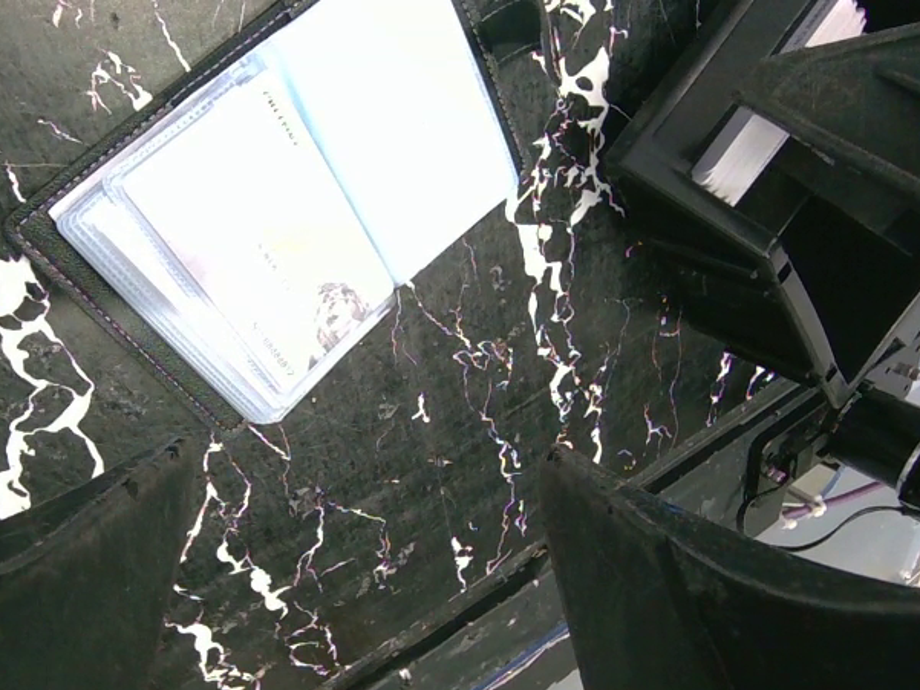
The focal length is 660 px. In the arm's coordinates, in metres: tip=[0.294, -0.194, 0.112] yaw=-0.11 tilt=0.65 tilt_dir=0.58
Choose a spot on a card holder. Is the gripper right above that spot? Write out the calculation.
Card holder: pixel (172, 276)
Where the gripper would land: (244, 332)
Gap right in the picture ~ -0.020 m
Gap up in the picture ~ 0.022 m
Picture right, in the arm's axes = (cos(yaw), sin(yaw)) = (cos(-0.11), sin(-0.11)) = (0.994, -0.110)
Picture up, in the arm's axes = (-sin(yaw), cos(yaw)) = (0.110, 0.994)
Move = gap right * picture right + gap up * picture up = -0.020 * (0.994, -0.110) + 0.022 * (0.110, 0.994) = (-0.017, 0.024) m
Goal = tip + move = (0.294, -0.194) + (-0.017, 0.024) = (0.277, -0.170) m
Distance to move = sqrt((-0.017)**2 + 0.024**2) = 0.029 m
Lined up (within 0.02 m)? 0.029 >= 0.02, so no
